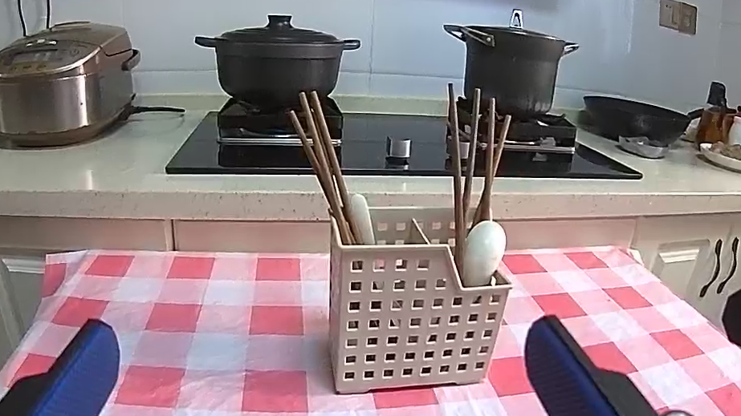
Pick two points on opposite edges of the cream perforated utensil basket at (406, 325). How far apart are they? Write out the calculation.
Physical span ≈ 15.8 cm
Opposite edges: (419, 208), (419, 385)
Span in pixels = 385 - 208 = 177 px
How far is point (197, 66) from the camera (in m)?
1.136
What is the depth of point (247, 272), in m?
0.615
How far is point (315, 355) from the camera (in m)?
0.458
